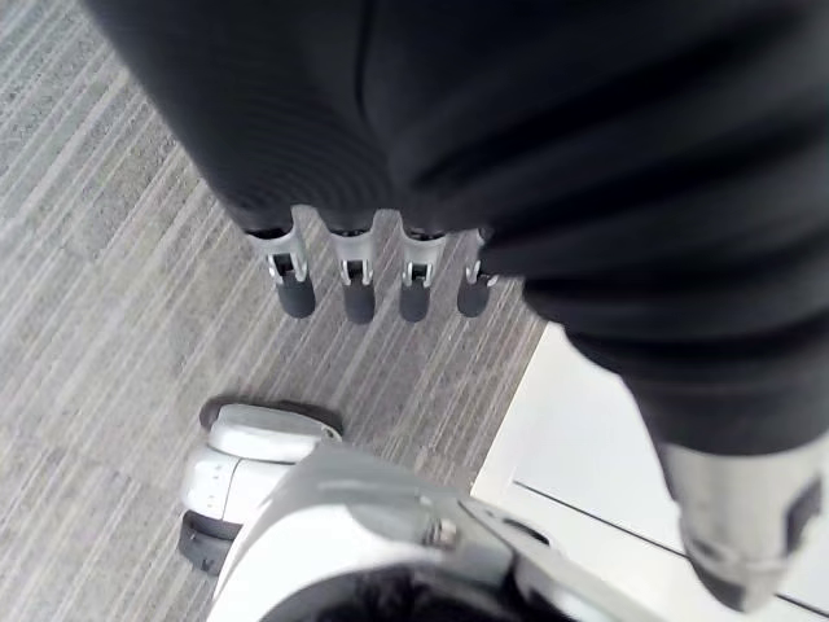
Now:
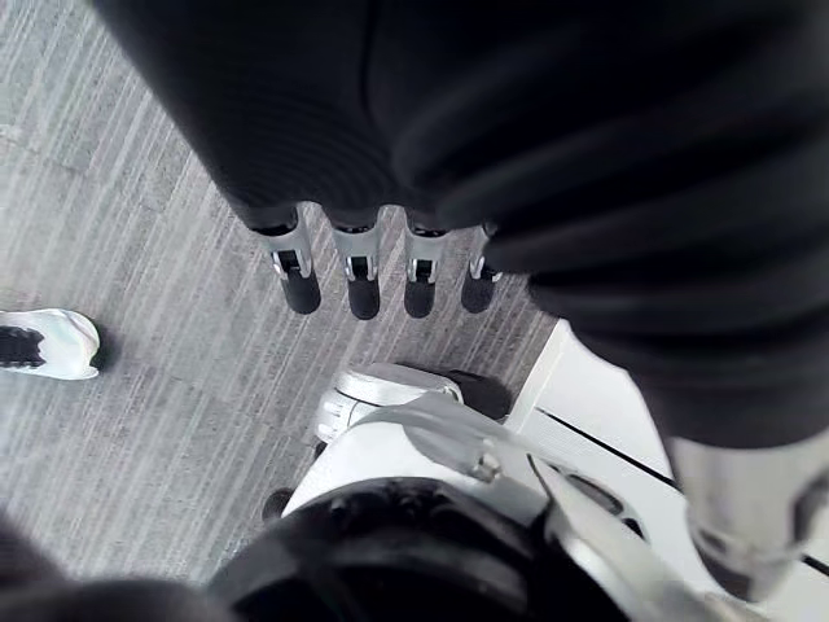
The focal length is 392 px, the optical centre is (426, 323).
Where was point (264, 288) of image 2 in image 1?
[225, 355]
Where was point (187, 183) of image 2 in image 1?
[132, 231]
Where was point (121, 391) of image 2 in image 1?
[7, 482]
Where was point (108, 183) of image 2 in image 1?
[16, 218]
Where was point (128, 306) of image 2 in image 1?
[31, 370]
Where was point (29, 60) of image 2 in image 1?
out of view
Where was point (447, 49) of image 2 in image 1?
on the gripper
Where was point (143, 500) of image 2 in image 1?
[36, 621]
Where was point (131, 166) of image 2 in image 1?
[54, 202]
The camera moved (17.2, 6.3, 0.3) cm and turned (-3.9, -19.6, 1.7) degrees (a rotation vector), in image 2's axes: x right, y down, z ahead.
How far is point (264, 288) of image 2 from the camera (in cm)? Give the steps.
Same point in image 1: (225, 355)
Lens distortion: small
Without the rotation = (225, 355) rotated by (3.9, 19.6, -1.7) degrees = (375, 330)
Disparity in x = 375 - 264 = 111 px
Pixels from centre = 375 - 426 = -51 px
Depth = (focal length × move right - pixels from centre × move ahead) / disparity = (392 × 17.2 - (-51) × 0.3) / 111 = (6742.4 - (-15.3)) / 111 = 6757.7 / 111 = 60.9 cm
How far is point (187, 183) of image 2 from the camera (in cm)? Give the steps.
Same point in image 1: (132, 231)
Lens distortion: small
Without the rotation = (132, 231) rotated by (3.9, 19.6, -1.7) degrees = (299, 226)
Disparity in x = 299 - 187 = 112 px
Pixels from centre = 299 - 426 = -127 px
Depth = (focal length × move right - pixels from centre × move ahead) / disparity = (392 × 17.2 - (-127) × 0.3) / 112 = (6742.4 - (-38.1)) / 112 = 6780.5 / 112 = 60.5 cm
